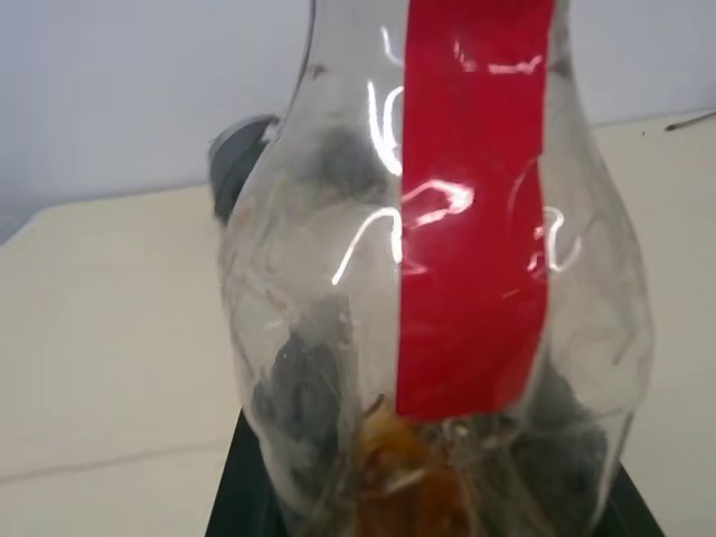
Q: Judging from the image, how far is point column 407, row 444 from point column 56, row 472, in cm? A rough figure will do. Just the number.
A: 23
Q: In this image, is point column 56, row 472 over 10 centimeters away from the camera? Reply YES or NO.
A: YES
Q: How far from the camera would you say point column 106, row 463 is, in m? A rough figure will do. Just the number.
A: 0.21
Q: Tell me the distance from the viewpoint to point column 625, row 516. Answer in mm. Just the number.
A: 60
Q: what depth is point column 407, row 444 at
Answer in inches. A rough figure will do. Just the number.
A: 2
